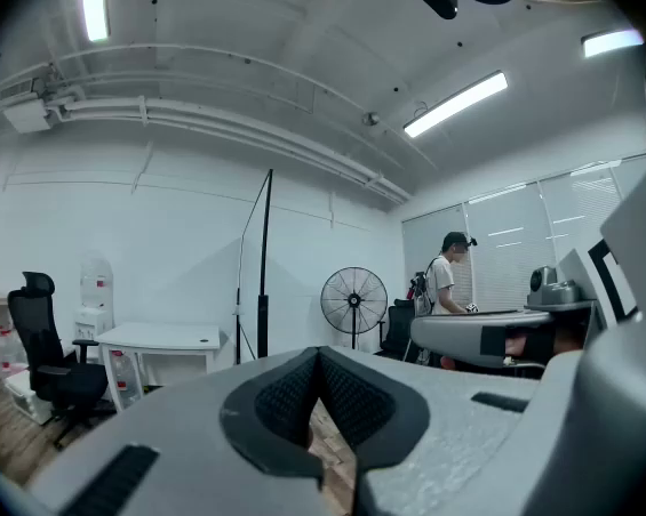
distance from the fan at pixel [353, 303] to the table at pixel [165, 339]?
~1.96 m
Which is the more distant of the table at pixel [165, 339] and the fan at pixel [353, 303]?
The fan
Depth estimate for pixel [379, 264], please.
~3.05 m
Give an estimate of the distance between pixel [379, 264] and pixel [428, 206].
~1.36 m
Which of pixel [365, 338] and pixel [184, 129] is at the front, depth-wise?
Pixel [184, 129]
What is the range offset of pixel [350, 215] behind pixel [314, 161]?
~0.72 m
